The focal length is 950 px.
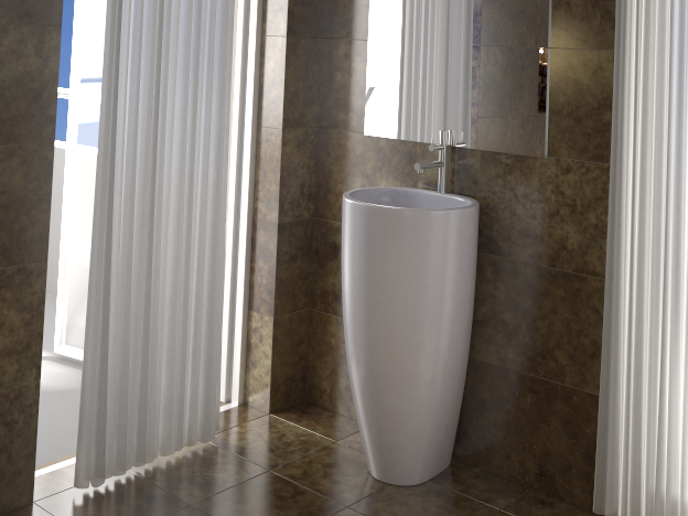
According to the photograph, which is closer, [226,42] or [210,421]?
[226,42]

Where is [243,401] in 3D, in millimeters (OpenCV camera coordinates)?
(-392, 531, 3997)

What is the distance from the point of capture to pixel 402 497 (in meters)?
3.32

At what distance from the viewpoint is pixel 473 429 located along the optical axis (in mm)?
3551

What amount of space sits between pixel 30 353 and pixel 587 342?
5.62 feet

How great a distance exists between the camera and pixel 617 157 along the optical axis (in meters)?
2.98

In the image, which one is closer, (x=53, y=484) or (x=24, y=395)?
(x=24, y=395)

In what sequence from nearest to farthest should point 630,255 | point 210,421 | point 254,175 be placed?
point 630,255 → point 210,421 → point 254,175

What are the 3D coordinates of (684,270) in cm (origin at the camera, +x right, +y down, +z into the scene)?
(100, 3, 296)

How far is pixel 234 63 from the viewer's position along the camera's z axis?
375 cm

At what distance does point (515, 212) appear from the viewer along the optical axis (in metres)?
3.30

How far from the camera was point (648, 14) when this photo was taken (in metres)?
2.83

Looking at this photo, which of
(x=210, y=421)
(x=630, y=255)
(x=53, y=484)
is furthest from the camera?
(x=210, y=421)

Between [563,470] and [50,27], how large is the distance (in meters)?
2.13

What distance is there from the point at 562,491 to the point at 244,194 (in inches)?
59.3

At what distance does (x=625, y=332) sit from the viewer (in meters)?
3.11

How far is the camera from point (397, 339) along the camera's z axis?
3192mm

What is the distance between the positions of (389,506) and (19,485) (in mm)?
1116

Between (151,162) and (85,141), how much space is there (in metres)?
1.17

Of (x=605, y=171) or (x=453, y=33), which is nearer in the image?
(x=605, y=171)

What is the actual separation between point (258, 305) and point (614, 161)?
1.54 m

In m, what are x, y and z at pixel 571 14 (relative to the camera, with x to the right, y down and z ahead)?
(0.75, -0.77, 3.04)

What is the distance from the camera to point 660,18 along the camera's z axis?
2.81m
